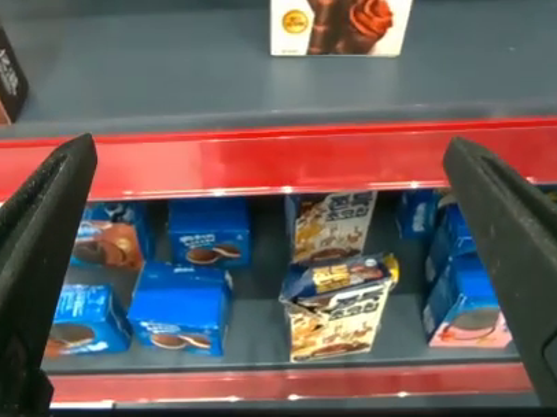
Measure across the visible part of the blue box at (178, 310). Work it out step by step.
Real span: about 10.3 cm
Opposite edges: (173, 348), (185, 267)
Apparent span = sqrt((185 - 173)^2 + (348 - 267)^2) = 82 px
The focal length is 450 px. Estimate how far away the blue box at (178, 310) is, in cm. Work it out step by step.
Depth = focal length * real span / apparent span = 450 * 10.3 / 82 = 56.5 cm
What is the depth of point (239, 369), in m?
0.559
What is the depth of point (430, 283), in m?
0.609
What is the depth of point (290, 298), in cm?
45.1
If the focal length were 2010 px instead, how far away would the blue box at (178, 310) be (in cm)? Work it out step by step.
Depth = focal length * real span / apparent span = 2010 * 10.3 / 82 = 252.5 cm
